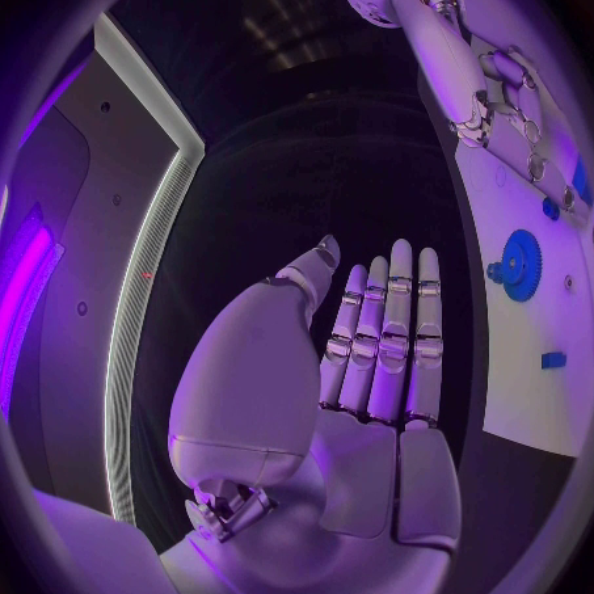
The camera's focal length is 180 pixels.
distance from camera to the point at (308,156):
712 mm
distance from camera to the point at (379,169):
547 mm
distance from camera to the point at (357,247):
510 mm
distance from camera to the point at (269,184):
771 mm
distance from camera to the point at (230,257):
751 mm
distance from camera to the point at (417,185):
470 mm
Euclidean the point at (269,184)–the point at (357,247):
506 mm
